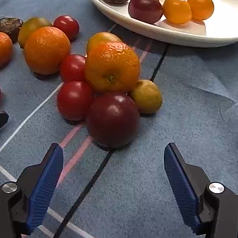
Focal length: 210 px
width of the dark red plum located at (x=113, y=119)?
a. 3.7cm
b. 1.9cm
a.
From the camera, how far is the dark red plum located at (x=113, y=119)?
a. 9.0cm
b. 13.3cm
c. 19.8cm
b.
